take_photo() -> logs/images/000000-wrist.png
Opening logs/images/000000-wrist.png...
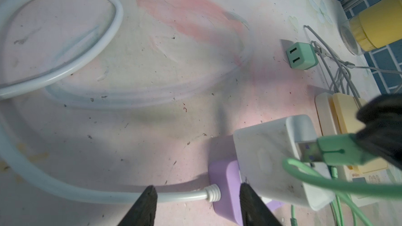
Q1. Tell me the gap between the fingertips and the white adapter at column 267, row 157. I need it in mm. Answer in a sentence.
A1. That's about 54 millimetres.

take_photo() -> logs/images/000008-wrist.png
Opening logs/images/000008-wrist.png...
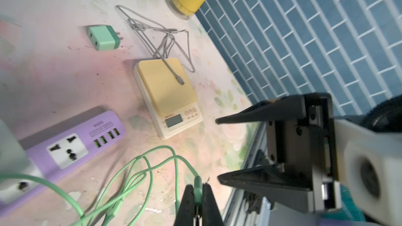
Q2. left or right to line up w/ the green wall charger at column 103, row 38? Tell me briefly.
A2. Left, no doubt.

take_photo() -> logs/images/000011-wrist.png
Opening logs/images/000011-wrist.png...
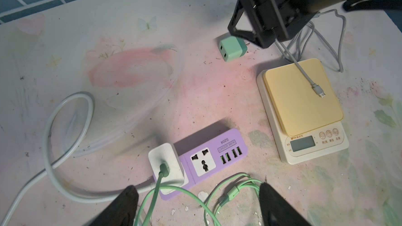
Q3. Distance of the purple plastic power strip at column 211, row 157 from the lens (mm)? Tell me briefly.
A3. Close to 251 millimetres.

